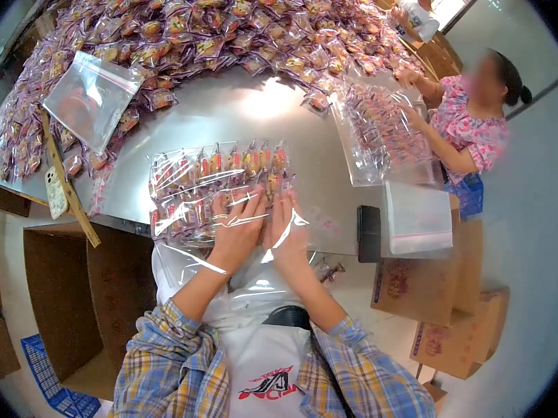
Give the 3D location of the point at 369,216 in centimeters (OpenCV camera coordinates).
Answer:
(25.5, 2.1, 57.1)

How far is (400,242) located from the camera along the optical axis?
592 millimetres

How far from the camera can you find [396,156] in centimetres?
59.8

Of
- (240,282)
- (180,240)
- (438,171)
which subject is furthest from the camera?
(438,171)

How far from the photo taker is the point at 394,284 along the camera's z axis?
3.561ft

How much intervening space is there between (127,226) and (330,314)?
3.635ft

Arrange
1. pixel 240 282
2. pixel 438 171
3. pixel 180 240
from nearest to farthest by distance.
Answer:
pixel 180 240 → pixel 240 282 → pixel 438 171

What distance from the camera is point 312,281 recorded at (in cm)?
40.5

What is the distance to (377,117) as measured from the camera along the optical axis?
24.13 inches

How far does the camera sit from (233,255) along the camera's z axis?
39.2 centimetres

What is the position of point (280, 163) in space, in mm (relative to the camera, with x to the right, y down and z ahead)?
(3, -104, 485)

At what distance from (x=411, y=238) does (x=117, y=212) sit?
2.841ft

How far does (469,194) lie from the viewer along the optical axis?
1.462m

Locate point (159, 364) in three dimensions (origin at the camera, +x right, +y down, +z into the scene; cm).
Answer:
(-17.6, 23.5, 22.0)

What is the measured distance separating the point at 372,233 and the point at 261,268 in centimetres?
32.9

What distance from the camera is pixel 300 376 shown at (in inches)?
9.50

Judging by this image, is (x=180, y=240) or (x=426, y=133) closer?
(x=180, y=240)

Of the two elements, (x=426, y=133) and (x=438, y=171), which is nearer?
(x=426, y=133)

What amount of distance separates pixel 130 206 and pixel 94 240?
5.45 inches

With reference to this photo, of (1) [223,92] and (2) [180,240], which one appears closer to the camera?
(2) [180,240]

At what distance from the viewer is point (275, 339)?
376mm

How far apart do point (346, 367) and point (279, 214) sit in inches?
11.89

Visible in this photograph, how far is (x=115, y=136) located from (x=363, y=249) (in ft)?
2.520
